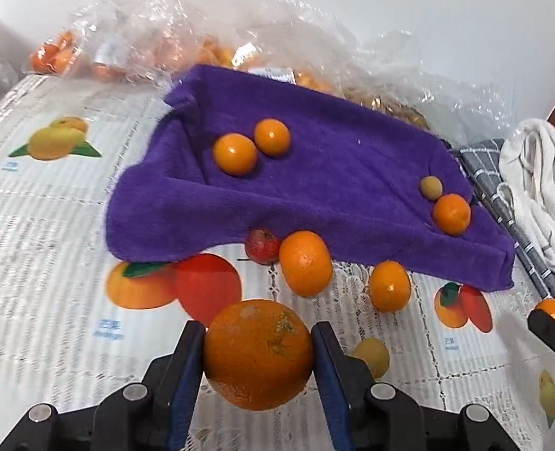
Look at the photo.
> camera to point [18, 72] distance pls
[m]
Point [18, 72] sits about 0.382 m away.
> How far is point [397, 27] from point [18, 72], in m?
That's roughly 0.631 m.
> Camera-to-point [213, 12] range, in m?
Estimated at 0.381 m.
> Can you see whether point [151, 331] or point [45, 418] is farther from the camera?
Point [151, 331] is more distant.
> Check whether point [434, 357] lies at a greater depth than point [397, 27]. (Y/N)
N
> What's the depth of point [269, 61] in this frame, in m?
Looks like 0.375 m.
